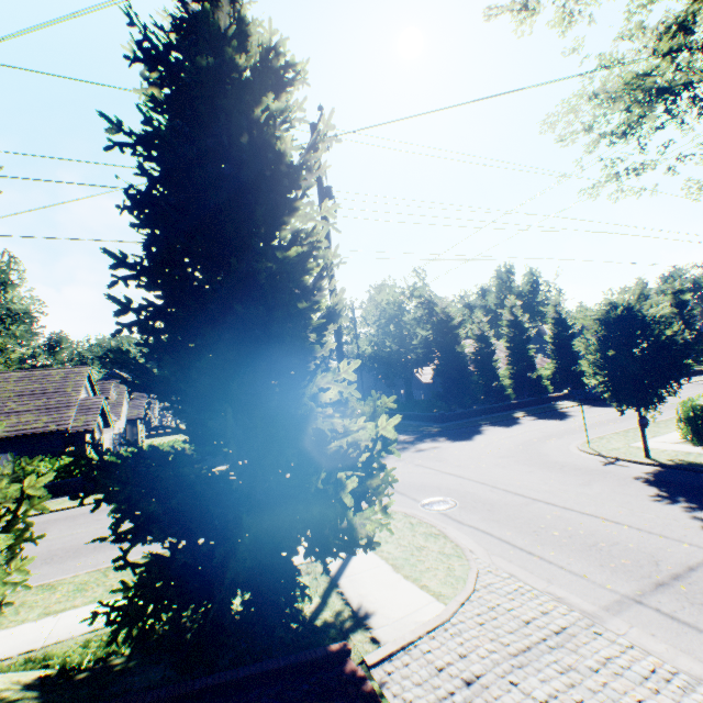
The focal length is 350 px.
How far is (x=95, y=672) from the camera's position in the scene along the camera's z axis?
508 centimetres

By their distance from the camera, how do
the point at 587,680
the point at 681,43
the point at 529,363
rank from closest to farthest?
the point at 587,680 < the point at 681,43 < the point at 529,363

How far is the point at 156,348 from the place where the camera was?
5492 millimetres

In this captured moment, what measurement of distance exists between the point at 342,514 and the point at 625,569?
5.96m

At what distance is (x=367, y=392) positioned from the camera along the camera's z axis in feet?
204

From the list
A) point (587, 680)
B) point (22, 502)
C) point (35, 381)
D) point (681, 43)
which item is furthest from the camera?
point (35, 381)

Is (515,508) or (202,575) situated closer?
(202,575)

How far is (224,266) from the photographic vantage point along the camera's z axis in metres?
5.88

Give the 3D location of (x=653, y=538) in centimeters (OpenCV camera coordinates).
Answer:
(648, 402, 755)

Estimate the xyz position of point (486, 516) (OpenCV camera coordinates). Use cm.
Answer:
(373, 458, 973)

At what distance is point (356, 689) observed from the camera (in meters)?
4.68

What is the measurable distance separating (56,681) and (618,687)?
742cm

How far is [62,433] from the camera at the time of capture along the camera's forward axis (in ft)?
69.4

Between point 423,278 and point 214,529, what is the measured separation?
32.0 meters

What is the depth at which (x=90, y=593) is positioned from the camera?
7.91 meters

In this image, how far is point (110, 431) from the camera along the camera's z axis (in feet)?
107

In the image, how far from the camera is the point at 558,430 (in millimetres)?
20594

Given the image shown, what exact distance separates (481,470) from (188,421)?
38.8 ft

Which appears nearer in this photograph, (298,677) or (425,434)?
(298,677)

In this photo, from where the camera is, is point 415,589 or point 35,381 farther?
point 35,381

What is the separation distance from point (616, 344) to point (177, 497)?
1511 centimetres

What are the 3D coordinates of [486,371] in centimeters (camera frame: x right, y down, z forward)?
(1227, 185, 3206)

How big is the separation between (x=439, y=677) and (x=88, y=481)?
5.39 m
